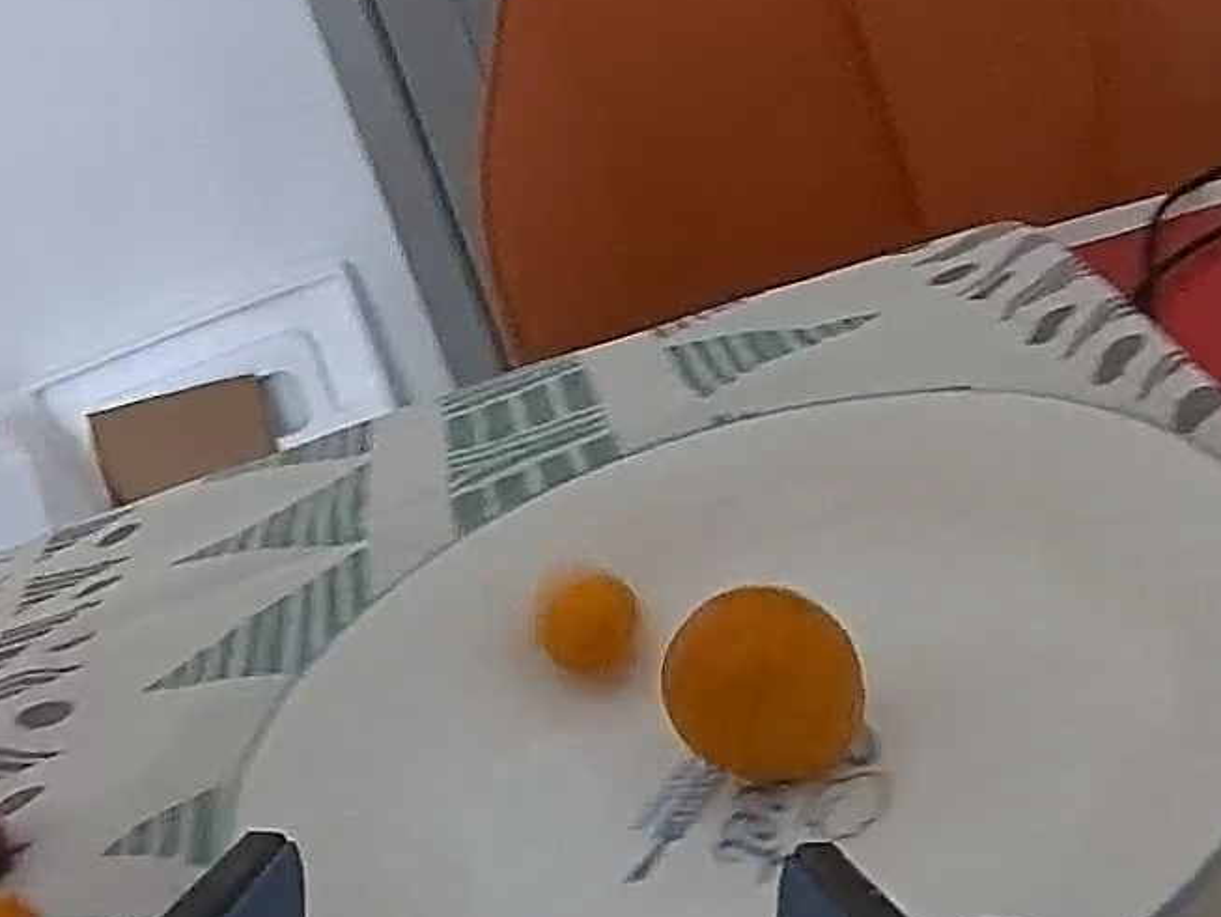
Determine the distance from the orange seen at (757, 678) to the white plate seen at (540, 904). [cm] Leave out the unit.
5.8
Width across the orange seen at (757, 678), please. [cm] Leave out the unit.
3.8
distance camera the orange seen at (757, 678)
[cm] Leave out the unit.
25.3
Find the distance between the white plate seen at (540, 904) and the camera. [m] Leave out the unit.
0.256
